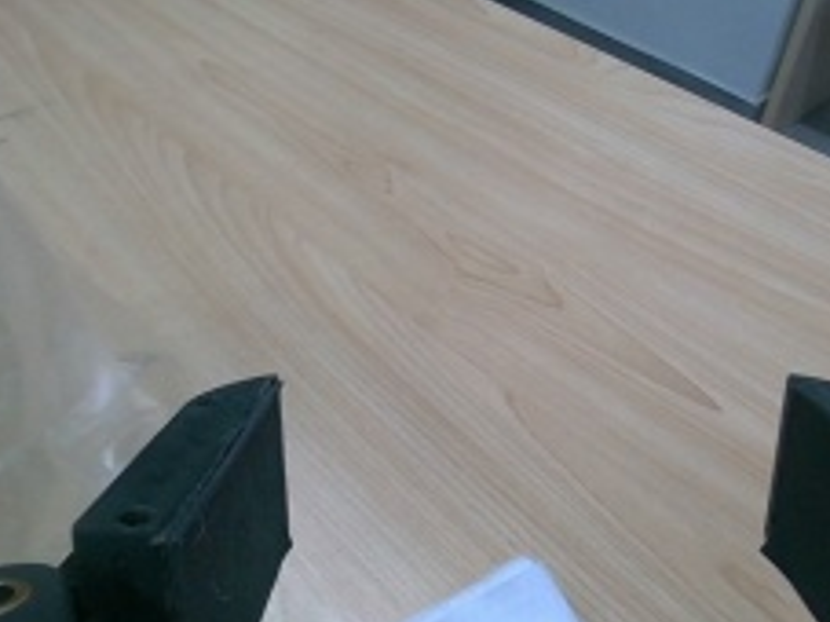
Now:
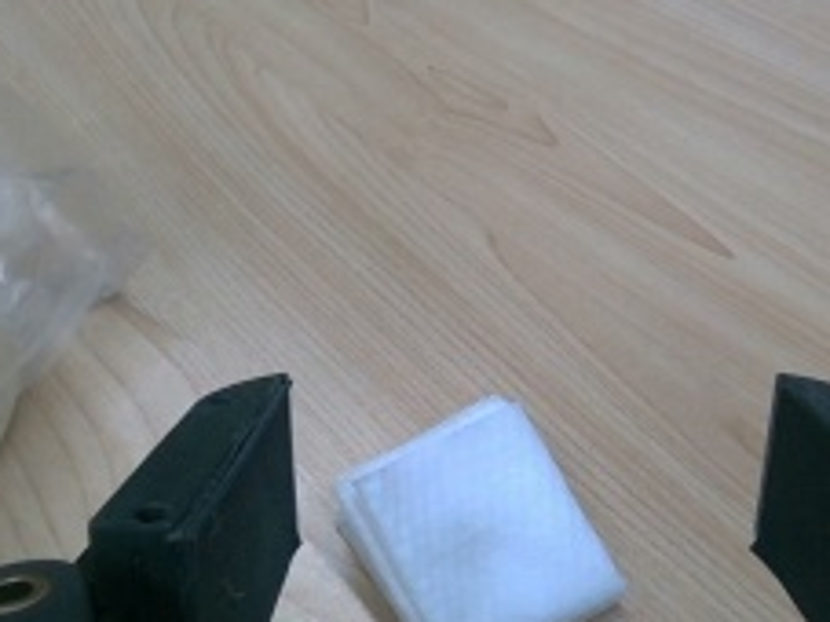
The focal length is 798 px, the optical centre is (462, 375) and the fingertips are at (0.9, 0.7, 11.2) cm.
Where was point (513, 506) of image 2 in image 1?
out of view
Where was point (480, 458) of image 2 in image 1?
[511, 613]
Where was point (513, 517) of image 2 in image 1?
out of view
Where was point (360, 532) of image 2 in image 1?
out of view
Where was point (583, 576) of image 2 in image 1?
out of view
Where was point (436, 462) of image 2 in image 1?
[475, 618]
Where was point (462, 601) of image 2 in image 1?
out of view
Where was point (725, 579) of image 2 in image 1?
out of view
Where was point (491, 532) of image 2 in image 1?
out of view
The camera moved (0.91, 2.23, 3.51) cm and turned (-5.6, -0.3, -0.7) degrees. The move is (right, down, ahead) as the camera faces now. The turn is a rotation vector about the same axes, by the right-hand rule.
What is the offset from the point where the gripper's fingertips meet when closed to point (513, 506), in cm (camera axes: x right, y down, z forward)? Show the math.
In image 1: out of view, so can't triangulate
Depth by eye ≈ 16.9 cm
Right of the camera = (x − centre x) × depth / focal length = (513 − 462) × 16.9 / 798 = 1.1 cm
Down from the camera = (y − centre y) × depth / focal length = (506 − 375) × 16.9 / 798 = 2.8 cm
Offset = (right, down, depth) − fingertips = (1.1, 2.8, 16.9) − (0.9, 0.7, 11.2) = (0.2, 2.1, 5.7) cm
Between the fingers? no
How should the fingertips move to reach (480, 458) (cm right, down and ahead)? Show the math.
In image 1: (511, 613)
Lens distortion: small
Corrected for the turn = (511, 613) rotated by (5.6, 0.3, 0.7) degrees = (512, 531)
Parallax in y = 531 − 458 = 73 px
Pixels from centre = 531 − 375 = 156 px
Depth = (focal length × move down − pixels from centre × move ahead) / parallax = (798 × 2.23 − 156 × 3.51) / 73 = (1779.54 − 547.56) / 73 = 1231.98 / 73 = 16.9 cm
Right of the camera = (x − centre x) × depth / focal length = (480 − 462) × 16.9 / 798 = 0.4 cm
Down from the camera = (y − centre y) × depth / focal length = (458 − 375) × 16.9 / 798 = 1.8 cm
Offset = (right, down, depth) − fingertips = (0.4, 1.8, 16.9) − (0.9, 0.7, 11.2) = (-0.5, 1.1, 5.7) cm
Between the fingers? no
